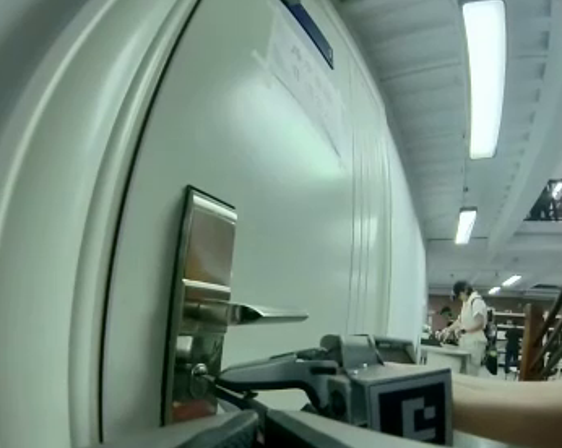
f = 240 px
Along the camera's viewing axis, the surface at (148, 163) is 22.0 centimetres out.
The depth at the surface at (405, 403) is 10.9 centimetres.
The distance from the camera to the surface at (242, 202) comes out to 31.9 centimetres.
The depth at the surface at (250, 107) is 36.1 centimetres.
